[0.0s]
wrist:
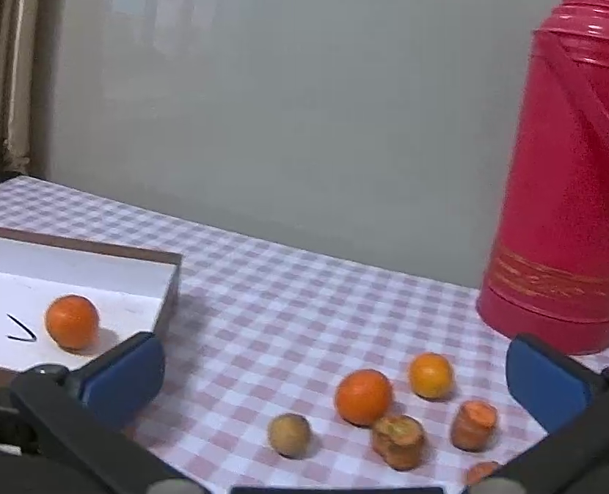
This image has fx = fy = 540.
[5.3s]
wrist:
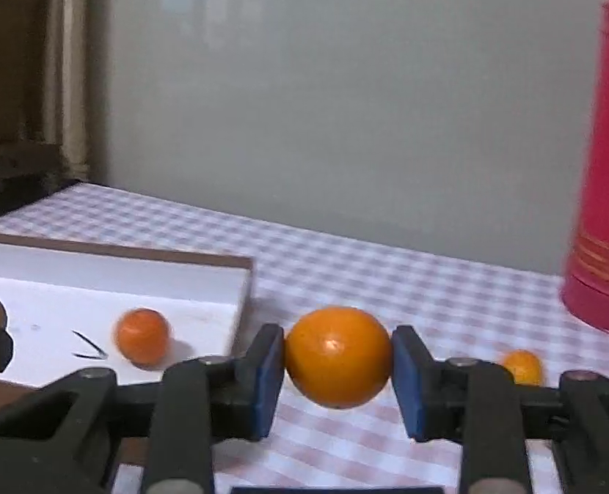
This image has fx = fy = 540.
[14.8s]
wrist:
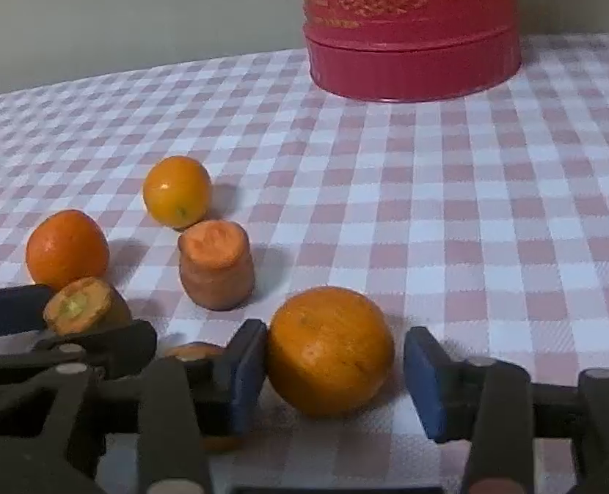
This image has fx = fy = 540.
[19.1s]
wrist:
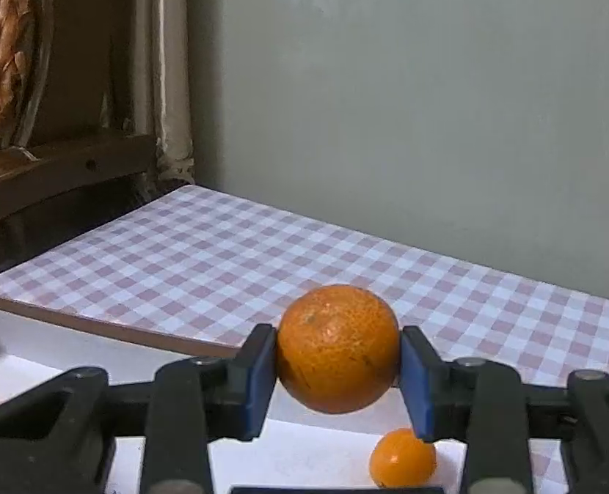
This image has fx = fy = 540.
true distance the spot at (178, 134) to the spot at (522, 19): 41 centimeters
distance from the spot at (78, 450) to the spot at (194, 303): 35 centimeters
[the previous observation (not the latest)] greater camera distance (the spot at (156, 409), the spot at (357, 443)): the spot at (357, 443)
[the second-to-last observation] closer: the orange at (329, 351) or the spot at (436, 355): the spot at (436, 355)
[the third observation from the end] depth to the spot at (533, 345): 43 centimeters
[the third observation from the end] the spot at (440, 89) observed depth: 59 centimeters
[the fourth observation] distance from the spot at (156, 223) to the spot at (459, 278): 30 centimeters
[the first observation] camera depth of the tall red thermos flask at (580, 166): 43 centimeters
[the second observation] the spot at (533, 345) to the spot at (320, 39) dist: 43 centimeters
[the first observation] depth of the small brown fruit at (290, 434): 31 centimeters
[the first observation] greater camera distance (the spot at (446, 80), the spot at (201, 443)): the spot at (446, 80)
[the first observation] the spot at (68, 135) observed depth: 80 centimeters
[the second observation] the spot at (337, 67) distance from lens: 64 centimeters
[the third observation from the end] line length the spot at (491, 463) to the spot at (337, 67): 62 centimeters
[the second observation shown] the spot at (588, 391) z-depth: 8 centimeters
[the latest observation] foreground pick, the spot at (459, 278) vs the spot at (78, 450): the spot at (78, 450)
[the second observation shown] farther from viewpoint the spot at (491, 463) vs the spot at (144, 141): the spot at (144, 141)
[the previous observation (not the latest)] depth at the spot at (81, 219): 23 centimeters
